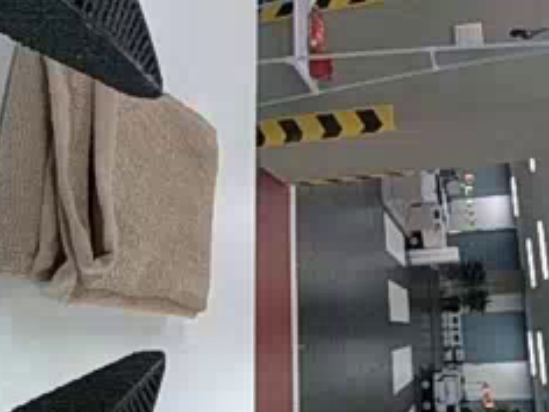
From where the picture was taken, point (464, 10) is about 2.2 metres away.
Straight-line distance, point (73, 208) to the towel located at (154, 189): 0.1 metres.
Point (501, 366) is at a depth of 12.0 metres.
